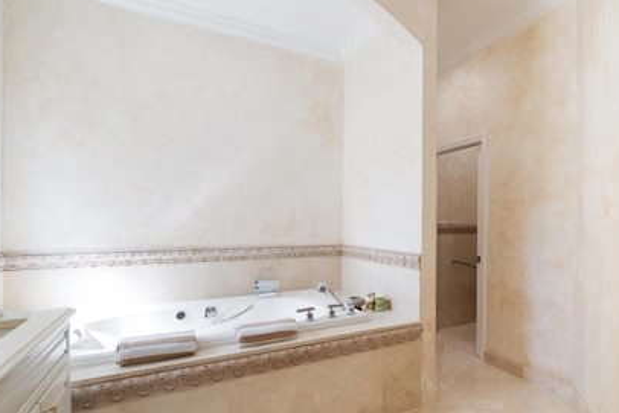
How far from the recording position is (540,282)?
220cm

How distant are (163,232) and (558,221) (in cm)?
284

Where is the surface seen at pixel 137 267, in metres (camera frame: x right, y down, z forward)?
(-1.18, 0.46, 2.71)

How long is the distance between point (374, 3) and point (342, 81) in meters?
1.17

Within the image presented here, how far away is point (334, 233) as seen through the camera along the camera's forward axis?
3210 mm

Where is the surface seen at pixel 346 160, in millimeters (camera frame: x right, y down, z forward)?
(382, -401, 3203)

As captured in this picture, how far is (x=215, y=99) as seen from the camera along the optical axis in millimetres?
2970

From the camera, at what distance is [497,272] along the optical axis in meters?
2.55

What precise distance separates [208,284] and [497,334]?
2.37 m

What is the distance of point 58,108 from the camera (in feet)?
8.69

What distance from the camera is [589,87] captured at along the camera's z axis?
183 cm

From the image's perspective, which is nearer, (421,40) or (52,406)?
(52,406)

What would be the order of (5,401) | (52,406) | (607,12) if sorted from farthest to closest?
(607,12) > (52,406) > (5,401)

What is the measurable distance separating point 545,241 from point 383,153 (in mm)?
1339

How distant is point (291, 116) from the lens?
10.3 ft

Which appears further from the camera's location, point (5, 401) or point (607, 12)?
point (607, 12)

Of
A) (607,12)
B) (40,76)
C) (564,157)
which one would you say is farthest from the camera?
(40,76)

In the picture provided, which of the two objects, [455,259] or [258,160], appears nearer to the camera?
[258,160]

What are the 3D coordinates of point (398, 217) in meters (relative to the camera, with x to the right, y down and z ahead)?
(0.65, 0.08, 2.37)

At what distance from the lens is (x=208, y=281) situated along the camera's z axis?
9.37 ft

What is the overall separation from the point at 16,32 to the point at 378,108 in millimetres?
2344

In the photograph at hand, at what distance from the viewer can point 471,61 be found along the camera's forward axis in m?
3.04

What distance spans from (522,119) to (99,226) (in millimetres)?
3136
